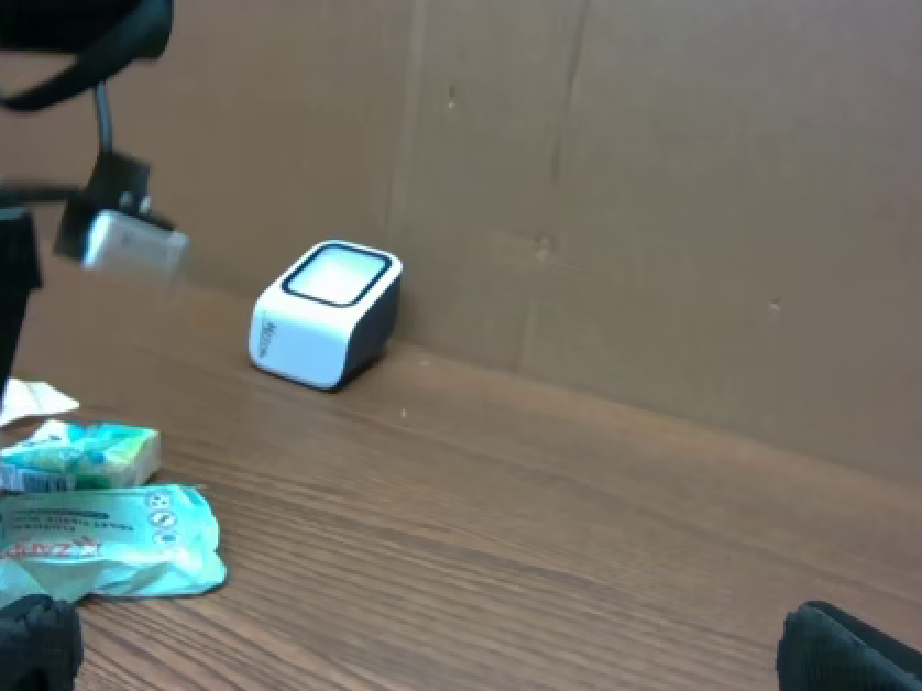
If this photo were printed on thin paper and viewed from the front, which side would the printed barcode be on, right or left?
(1) left
(2) right
1
If you were moving the printed barcode instead, would you move it left or right, as the camera sees it, to put it dead centre?
(1) right
(2) left
1
If the gripper swept sideways toward the green packet seen at column 119, row 542, which of its sides, left or right, would the gripper reach last, as seen from the camera?
(1) left
(2) right
1
